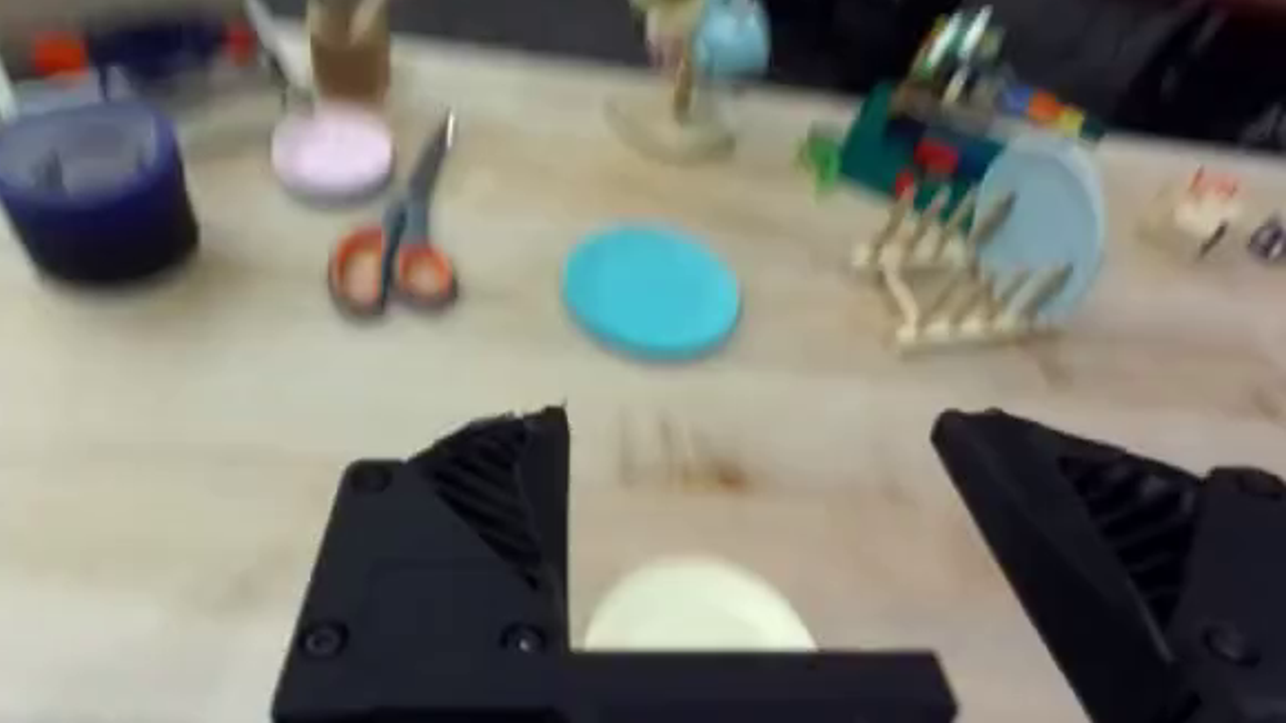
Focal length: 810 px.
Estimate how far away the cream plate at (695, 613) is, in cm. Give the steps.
Actual size ~ 9.8 cm
Opposite edges: (597, 603), (790, 603)
Size in pixels = 790 - 597 = 193 px
Depth = focal length * actual size / size in pixels = 810 * 9.8 / 193 = 41.1 cm
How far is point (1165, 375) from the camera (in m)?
0.539
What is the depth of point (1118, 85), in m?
2.562
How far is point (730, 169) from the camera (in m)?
0.622
